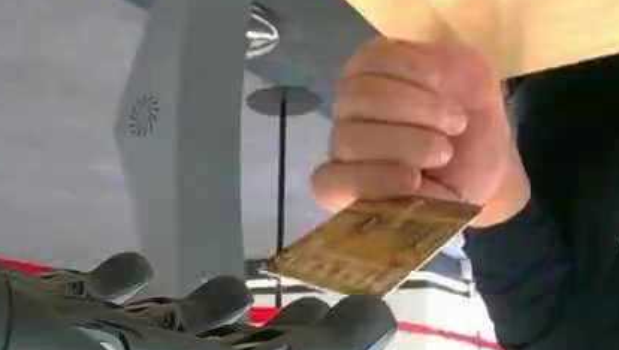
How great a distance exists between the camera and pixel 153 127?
4.186 ft

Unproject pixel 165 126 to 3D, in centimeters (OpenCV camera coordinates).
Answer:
(-28.6, -9.6, 124.9)

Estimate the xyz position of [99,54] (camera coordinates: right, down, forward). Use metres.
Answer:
(-0.708, -0.406, 2.092)

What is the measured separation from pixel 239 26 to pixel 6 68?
116.1 centimetres

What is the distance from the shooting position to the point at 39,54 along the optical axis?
2069 mm

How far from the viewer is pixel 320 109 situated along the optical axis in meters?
2.633

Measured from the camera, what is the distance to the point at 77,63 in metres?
2.147

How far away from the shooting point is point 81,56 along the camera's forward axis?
82.72 inches

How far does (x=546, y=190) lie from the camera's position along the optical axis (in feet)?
2.638

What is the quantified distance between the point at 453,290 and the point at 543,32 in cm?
513.4

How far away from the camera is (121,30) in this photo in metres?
1.956

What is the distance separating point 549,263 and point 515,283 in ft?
0.134

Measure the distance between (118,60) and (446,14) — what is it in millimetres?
1843

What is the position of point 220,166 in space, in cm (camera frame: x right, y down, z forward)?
(-18.5, -1.7, 131.2)

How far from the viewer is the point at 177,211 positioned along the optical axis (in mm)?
1179

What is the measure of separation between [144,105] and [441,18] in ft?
3.031

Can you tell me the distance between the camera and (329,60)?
2.225m
